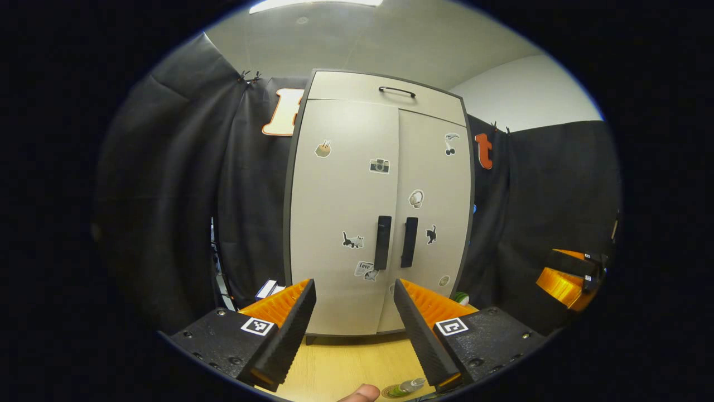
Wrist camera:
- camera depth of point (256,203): 0.723 m
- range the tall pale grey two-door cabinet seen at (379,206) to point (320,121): 0.285 m
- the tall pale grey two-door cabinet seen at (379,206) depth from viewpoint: 0.423 m
